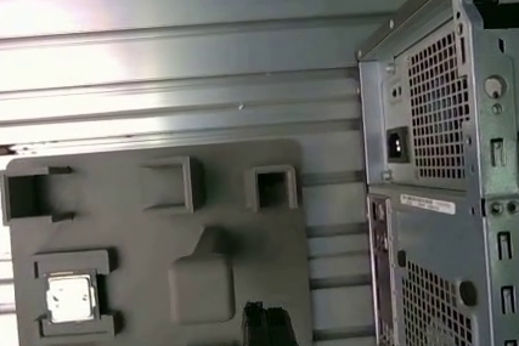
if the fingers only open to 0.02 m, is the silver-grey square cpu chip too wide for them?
yes
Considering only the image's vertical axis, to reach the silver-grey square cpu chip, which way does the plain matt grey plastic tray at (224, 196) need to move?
down
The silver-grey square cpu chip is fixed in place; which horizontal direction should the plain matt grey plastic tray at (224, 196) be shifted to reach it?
left
